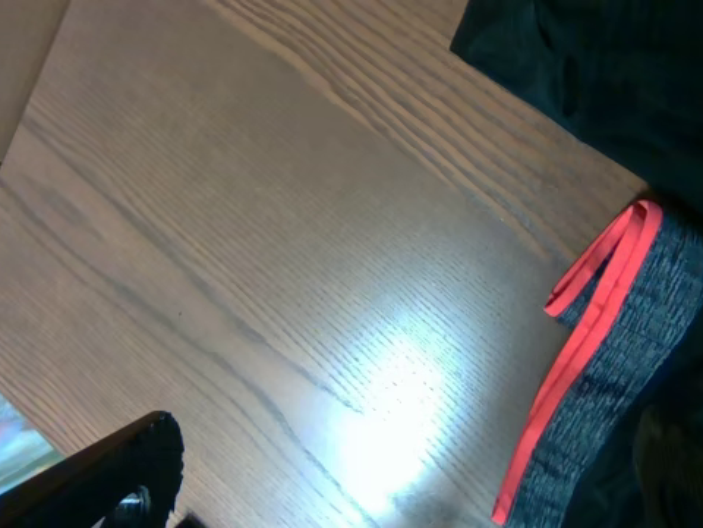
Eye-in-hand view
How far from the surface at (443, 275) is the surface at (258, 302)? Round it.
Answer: approximately 16 cm
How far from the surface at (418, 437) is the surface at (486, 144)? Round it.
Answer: approximately 23 cm
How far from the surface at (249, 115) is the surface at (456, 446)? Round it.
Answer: approximately 30 cm
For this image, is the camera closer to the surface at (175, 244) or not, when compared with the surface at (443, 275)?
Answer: nope
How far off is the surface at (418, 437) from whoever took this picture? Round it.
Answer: approximately 37 cm
